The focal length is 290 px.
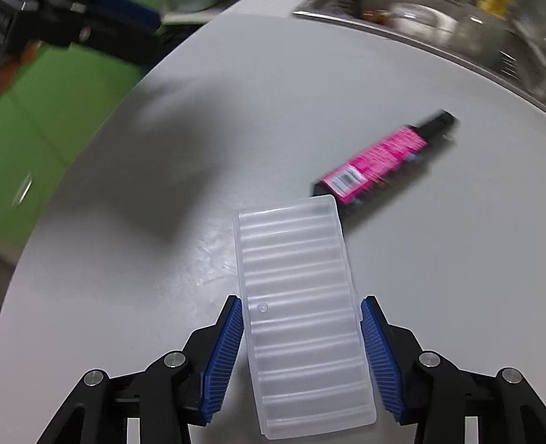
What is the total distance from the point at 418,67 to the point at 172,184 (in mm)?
250

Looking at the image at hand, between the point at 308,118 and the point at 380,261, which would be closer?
the point at 380,261

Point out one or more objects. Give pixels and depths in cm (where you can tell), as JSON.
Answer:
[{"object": "box", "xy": [307, 322], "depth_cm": 11.5}, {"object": "clear ribbed plastic tray", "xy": [294, 253]}]

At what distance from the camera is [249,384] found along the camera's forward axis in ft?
0.40

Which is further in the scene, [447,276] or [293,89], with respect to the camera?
[293,89]

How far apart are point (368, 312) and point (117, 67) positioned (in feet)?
4.72

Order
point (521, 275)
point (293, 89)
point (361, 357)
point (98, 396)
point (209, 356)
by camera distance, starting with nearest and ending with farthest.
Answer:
point (98, 396) < point (209, 356) < point (361, 357) < point (521, 275) < point (293, 89)

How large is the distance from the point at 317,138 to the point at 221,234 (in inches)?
3.56

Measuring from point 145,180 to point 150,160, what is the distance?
17 millimetres

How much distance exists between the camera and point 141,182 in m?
0.18

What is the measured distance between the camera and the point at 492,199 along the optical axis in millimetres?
161

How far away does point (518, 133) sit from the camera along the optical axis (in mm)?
192

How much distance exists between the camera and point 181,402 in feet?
0.20

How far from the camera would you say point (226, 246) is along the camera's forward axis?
0.510 ft

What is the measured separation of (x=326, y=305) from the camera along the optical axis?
118 mm

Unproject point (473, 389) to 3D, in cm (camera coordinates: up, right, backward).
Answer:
(-4.7, 5.5, -5.6)

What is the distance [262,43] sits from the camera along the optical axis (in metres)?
0.25

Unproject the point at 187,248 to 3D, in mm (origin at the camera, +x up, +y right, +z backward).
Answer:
(-14, -48, -156)
